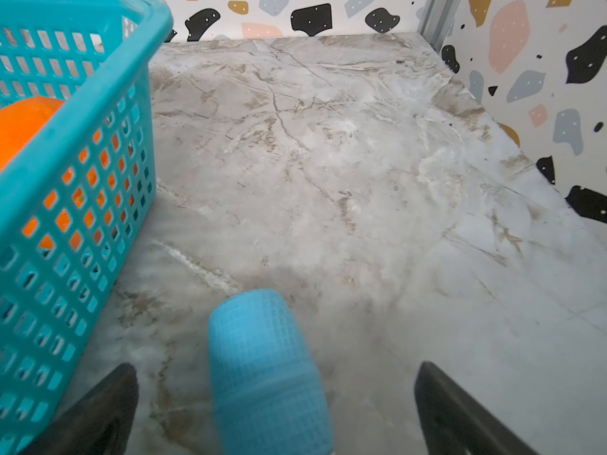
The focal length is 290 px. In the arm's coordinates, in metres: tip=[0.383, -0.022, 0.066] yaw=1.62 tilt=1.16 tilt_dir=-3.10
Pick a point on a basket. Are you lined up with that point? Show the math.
Basket: pixel (30, 271)
Spot straight below the gripper: (277, 405)
Gap right in the image ~ -0.083 m
Gap up in the image ~ 0.025 m
Image right, in the arm's axes = (cos(yaw), sin(yaw)) = (cos(1.62), sin(1.62)) = (-0.049, 0.999)
Image up, in the arm's axes = (-sin(yaw), cos(yaw)) = (-0.999, -0.049)
Move = gap right * image right + gap up * image up = -0.083 * (-0.049, 0.999) + 0.025 * (-0.999, -0.049) = (-0.021, -0.084) m
Goal = tip + move = (0.383, -0.022) + (-0.021, -0.084) = (0.362, -0.106) m
Length of the move = sqrt((-0.021)**2 + (-0.084)**2) = 0.087 m
Lined up (within 0.02 m)? 0.087 >= 0.02, so no
